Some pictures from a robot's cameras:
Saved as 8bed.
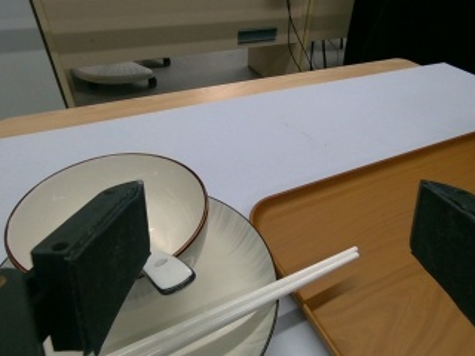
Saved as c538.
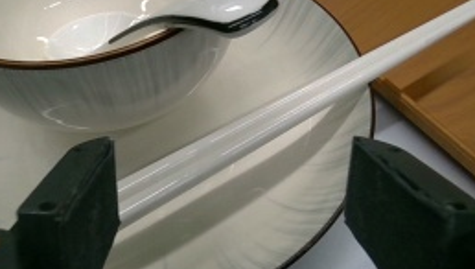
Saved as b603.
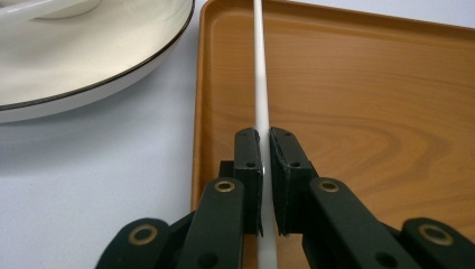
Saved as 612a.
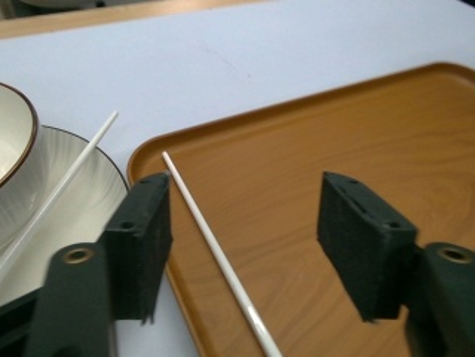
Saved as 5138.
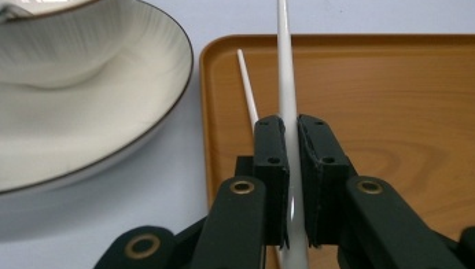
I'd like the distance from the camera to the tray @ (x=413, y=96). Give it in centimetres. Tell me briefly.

Around 22.5 centimeters.

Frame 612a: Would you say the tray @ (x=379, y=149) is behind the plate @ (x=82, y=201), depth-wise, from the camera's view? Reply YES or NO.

YES.

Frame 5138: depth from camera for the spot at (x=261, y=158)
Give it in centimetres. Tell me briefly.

It's roughly 7.9 centimeters from the lens.

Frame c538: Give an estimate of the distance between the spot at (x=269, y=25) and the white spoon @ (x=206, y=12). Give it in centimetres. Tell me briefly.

Around 11.4 centimeters.

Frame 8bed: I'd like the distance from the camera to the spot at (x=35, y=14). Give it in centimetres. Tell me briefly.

109.3 centimeters.

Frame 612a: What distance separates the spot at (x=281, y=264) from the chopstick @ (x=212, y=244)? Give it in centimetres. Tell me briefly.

I'd say 4.3 centimeters.

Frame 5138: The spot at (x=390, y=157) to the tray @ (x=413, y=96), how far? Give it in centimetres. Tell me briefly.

~7.2 centimeters

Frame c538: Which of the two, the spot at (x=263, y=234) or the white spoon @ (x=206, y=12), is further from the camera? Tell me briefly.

It would be the spot at (x=263, y=234).

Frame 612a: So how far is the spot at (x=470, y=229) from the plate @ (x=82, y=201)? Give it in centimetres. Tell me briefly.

approx 26.3 centimeters

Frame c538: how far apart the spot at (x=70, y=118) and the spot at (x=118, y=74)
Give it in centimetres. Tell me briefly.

Straight line: 2.8 centimeters.

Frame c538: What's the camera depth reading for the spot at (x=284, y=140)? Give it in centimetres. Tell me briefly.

Depth: 17.1 centimeters.

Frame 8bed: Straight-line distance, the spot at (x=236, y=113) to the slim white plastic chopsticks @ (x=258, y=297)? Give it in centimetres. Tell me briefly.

Straight line: 29.6 centimeters.

